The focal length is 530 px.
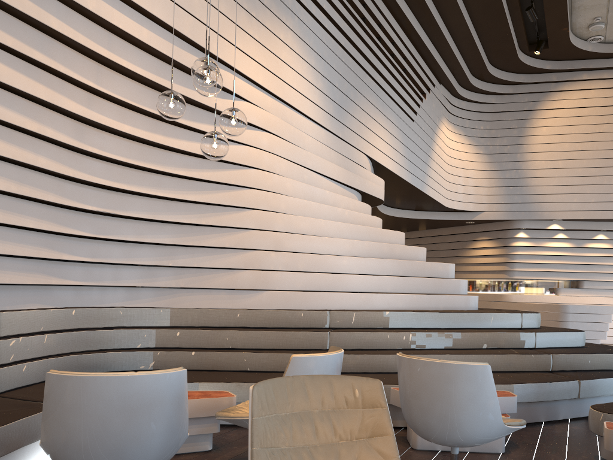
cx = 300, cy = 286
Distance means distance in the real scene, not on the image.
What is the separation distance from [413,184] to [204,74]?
648cm

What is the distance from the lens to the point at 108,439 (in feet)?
6.79

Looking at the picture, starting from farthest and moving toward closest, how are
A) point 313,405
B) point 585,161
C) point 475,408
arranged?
point 585,161 > point 475,408 > point 313,405

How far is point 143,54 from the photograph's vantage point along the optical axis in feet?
11.8

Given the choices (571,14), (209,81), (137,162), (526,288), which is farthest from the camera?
(526,288)

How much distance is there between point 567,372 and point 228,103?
398 centimetres

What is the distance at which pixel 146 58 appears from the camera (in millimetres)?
3626

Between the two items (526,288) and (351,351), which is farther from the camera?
(526,288)

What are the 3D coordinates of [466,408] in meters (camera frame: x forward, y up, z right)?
(2.68, -0.62, 0.84)

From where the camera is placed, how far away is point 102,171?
12.3 ft

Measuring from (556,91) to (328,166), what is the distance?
25.9 ft

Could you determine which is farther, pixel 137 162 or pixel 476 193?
pixel 476 193

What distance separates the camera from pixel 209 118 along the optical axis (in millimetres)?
4270

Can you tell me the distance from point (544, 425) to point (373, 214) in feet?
24.0

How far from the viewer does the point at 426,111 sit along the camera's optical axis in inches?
374

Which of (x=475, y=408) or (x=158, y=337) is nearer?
(x=475, y=408)

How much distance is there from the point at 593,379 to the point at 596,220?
7719mm

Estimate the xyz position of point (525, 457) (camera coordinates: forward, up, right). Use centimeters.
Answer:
(361, -116, 154)

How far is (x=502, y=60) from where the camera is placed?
34.7 ft

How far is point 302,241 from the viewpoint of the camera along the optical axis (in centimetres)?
501

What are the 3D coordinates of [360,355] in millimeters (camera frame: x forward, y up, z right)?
(4608, -596, 521)

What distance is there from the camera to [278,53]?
16.0ft

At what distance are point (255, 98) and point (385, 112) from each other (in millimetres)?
3432
